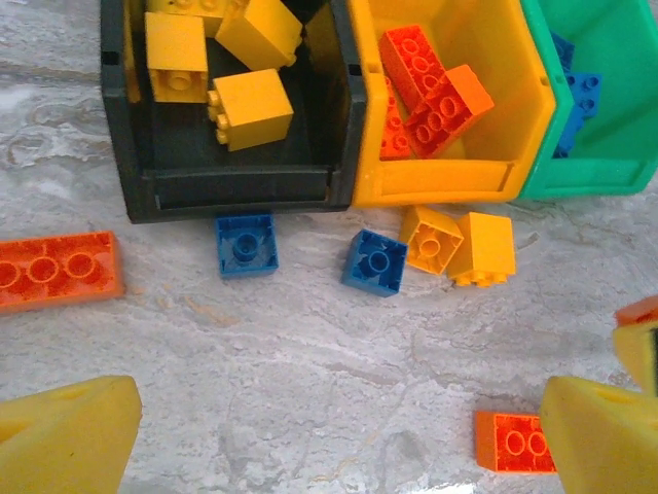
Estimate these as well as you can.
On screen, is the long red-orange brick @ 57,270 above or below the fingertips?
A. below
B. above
B. above
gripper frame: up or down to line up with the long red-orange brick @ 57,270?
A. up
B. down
B. down
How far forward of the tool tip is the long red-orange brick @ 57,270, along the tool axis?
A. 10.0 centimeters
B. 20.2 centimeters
A. 10.0 centimeters
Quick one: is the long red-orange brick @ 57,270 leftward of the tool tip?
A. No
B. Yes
B. Yes
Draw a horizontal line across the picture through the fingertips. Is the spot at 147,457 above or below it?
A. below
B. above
A. below
